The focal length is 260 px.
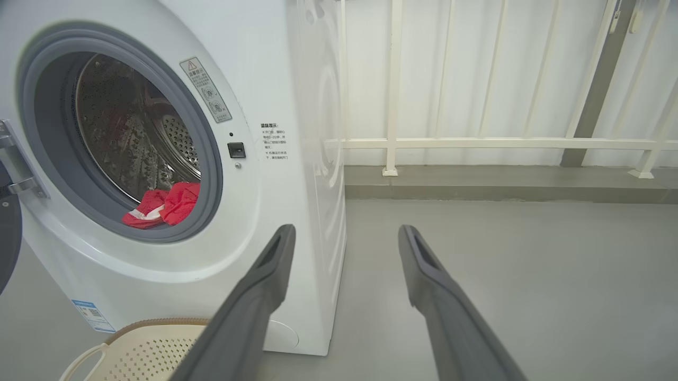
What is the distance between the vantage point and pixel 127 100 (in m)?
0.656

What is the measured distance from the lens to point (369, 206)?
117.9 centimetres

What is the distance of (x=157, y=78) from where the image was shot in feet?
1.048

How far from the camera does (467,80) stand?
1139 mm

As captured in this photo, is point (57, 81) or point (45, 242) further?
point (45, 242)

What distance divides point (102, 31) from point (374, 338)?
0.706 metres

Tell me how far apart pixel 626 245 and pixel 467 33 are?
99.2cm

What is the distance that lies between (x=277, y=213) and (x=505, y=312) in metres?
0.627

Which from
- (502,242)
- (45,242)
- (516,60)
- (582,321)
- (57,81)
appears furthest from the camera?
(516,60)

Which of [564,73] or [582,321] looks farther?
[564,73]

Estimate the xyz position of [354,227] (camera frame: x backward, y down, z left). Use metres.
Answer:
(-1.030, 0.069, -0.066)

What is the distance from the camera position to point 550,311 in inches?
24.84

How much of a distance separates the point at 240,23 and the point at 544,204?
1.303 m

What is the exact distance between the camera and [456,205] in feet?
3.734

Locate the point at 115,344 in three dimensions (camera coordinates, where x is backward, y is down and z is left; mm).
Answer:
(-473, 254, 419)

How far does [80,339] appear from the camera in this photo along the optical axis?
24.93 inches

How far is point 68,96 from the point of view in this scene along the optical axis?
0.417m

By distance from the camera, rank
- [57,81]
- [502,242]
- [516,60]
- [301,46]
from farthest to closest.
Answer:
[516,60] > [502,242] > [57,81] > [301,46]

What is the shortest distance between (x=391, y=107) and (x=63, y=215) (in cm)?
111.8

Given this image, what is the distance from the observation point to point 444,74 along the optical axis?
1.128 m

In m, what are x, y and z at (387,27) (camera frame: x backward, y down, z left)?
(-1.085, -0.775, -0.213)

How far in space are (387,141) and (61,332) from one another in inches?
51.88

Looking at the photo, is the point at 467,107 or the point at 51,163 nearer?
the point at 51,163
